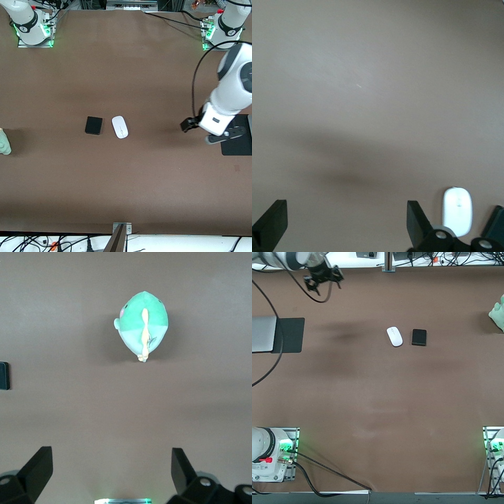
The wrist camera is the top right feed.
gripper tip distance to the mouse at (457, 210) (inches): 13.8
